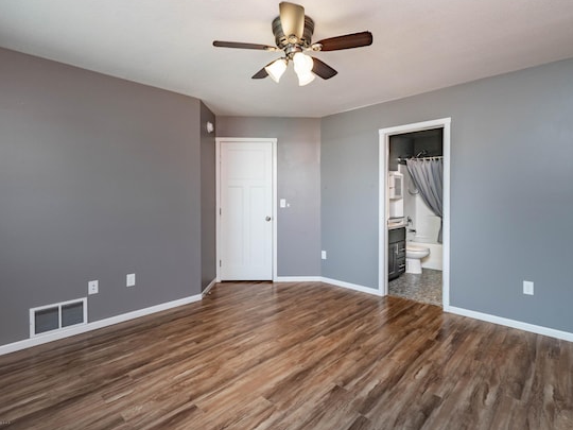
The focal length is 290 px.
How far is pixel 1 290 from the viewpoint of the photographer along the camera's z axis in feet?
7.64

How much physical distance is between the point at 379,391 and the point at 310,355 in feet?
1.94

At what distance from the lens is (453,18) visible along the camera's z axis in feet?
6.24

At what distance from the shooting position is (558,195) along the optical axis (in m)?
2.55

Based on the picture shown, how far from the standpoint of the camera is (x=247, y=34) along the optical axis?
2.12 metres

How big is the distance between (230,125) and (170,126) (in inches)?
43.0

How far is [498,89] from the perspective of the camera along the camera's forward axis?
2.82 m

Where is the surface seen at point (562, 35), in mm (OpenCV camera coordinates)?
(2003, -1299, 2110)

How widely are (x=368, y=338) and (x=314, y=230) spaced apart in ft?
6.44

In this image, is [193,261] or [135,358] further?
[193,261]

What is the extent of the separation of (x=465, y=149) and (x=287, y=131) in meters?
2.29

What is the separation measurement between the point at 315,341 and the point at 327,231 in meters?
1.96

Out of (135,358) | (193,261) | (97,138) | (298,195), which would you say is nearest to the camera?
(135,358)

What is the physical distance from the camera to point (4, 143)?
7.63 feet

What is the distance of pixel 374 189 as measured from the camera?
12.4ft

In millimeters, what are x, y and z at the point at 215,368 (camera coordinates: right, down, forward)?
(-511, 1115, 2153)

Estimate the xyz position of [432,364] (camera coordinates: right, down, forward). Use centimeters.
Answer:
(108, 111, 220)

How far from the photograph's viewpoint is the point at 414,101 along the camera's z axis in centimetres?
338

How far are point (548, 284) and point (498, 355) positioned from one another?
0.88 meters

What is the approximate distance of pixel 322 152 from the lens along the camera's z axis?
169 inches

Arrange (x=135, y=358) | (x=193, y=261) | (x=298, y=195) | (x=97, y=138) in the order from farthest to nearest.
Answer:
(x=298, y=195), (x=193, y=261), (x=97, y=138), (x=135, y=358)

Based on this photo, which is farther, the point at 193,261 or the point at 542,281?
the point at 193,261

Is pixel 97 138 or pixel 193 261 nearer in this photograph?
pixel 97 138
